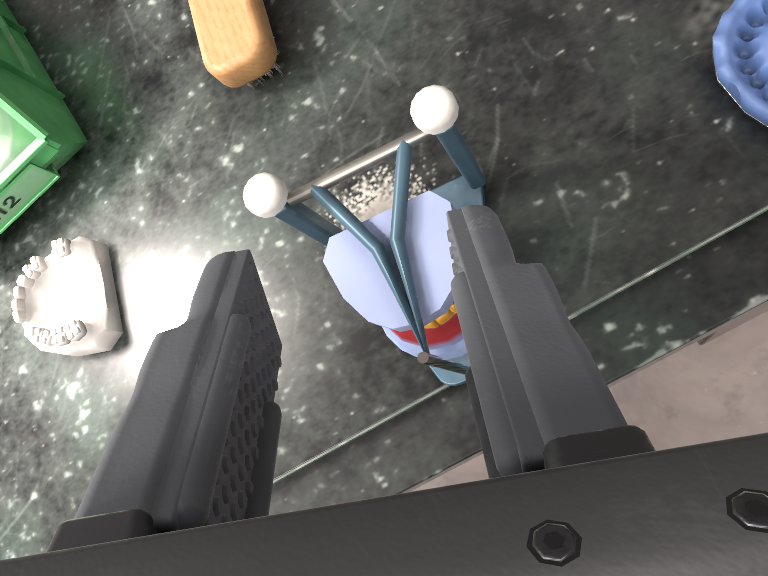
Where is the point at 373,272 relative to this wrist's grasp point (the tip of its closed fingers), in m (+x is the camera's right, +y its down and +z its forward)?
(0.002, -0.004, 0.096)

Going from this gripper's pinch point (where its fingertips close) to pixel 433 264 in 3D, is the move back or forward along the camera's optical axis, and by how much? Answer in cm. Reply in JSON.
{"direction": "forward", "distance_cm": 8.8}

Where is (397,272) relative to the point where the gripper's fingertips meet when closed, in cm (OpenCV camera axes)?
(1.1, -0.4, 9.2)

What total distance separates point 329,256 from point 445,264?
47 mm

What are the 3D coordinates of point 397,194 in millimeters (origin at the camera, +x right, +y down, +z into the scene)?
(5, -35, 246)

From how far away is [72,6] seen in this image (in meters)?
0.43

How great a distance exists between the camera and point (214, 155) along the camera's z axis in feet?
1.20

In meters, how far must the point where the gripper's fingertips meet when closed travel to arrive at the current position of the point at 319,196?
0.11

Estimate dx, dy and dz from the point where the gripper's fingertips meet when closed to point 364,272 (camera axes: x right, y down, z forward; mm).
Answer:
(-2, -4, 97)

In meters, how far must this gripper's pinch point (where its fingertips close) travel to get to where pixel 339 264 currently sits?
0.10

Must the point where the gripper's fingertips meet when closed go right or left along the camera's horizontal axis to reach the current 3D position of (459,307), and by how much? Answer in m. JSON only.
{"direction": "right", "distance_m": 0.019}

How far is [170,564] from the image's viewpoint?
65mm

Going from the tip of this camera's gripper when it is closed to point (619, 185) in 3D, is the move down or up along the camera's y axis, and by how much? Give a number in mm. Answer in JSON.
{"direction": "up", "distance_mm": 44}

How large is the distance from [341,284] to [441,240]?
0.04 metres

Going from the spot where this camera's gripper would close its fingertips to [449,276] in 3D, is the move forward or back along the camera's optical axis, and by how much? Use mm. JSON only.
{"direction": "forward", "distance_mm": 85}

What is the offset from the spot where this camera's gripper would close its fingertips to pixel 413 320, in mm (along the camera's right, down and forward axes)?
(16, 13, 83)

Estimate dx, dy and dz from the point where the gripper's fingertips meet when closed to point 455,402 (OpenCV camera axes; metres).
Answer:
(0.038, 0.054, 0.147)

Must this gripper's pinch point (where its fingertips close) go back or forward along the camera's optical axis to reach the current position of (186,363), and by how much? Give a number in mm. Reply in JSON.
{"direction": "back", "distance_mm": 42}

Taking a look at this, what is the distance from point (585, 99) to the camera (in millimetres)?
301

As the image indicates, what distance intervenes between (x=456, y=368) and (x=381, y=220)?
6.7 centimetres
